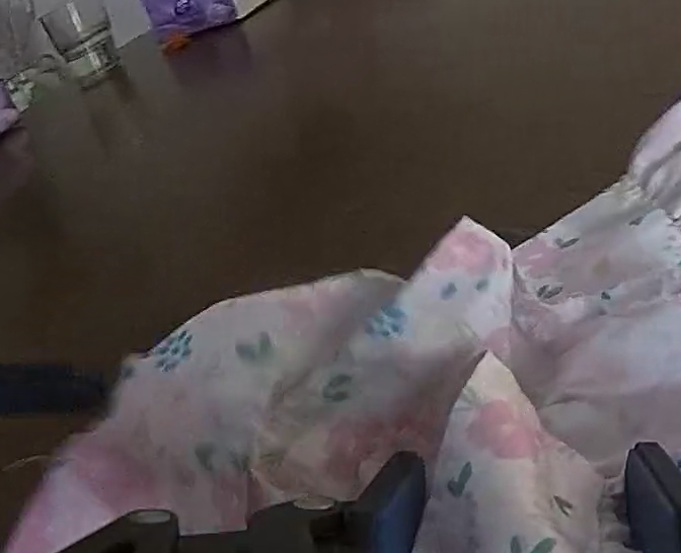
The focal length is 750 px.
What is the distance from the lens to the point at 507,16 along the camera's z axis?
19.52 inches

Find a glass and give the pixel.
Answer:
(80,38)

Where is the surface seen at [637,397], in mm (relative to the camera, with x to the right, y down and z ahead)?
(60, 25, 146)

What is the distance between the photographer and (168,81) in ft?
2.373

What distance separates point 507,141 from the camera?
339mm

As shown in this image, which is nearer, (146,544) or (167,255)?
(146,544)

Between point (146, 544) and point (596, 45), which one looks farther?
point (596, 45)

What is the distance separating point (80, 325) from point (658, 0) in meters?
0.388

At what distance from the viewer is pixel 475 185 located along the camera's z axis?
31.5 centimetres

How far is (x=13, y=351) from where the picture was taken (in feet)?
1.233

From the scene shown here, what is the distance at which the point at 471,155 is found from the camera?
34.1 centimetres

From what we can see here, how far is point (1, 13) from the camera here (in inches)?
91.42

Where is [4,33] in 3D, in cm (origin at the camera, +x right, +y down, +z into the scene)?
(-121.9, -82.2, 238.9)

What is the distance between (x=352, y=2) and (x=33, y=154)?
35.1 centimetres

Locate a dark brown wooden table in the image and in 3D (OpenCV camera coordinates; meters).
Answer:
[427, 59], at (0.053, -0.141, 0.479)

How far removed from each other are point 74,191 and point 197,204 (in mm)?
181

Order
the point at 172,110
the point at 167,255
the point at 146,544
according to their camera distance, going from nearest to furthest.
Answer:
the point at 146,544 → the point at 167,255 → the point at 172,110

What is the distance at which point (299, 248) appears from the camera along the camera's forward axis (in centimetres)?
33.2

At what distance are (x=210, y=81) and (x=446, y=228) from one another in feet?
1.350
